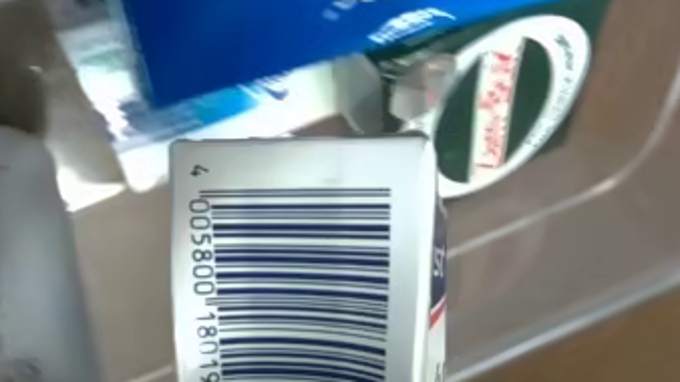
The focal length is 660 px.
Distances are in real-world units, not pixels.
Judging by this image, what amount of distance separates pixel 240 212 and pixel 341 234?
0.040 ft

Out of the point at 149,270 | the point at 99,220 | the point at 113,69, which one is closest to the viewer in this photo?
the point at 113,69

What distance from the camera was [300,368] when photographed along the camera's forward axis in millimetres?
78

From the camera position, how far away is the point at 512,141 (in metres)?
0.177

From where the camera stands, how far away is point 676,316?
0.443m

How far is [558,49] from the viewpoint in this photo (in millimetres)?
160

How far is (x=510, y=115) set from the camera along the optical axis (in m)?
0.168

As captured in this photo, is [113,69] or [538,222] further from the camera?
[538,222]

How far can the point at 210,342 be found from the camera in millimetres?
78

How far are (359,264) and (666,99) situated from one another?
0.879 feet

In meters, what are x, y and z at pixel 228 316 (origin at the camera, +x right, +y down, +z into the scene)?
(-0.014, 0.015, 0.078)

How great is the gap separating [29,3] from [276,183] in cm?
11.6

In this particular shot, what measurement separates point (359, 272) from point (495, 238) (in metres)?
0.156

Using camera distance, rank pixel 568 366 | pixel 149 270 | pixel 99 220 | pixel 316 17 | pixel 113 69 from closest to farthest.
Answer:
pixel 316 17 → pixel 113 69 → pixel 99 220 → pixel 149 270 → pixel 568 366

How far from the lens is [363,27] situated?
10.0cm

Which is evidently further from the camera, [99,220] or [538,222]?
[538,222]

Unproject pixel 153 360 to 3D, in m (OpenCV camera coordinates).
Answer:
(-0.081, 0.074, 0.275)

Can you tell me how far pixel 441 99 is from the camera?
0.498 ft

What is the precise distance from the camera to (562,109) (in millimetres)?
178

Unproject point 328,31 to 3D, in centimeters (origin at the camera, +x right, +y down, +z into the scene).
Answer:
(-0.2, -2.4, 9.9)

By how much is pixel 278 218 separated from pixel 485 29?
86mm

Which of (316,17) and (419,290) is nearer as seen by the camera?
(419,290)

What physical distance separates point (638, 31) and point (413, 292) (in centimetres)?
22.3
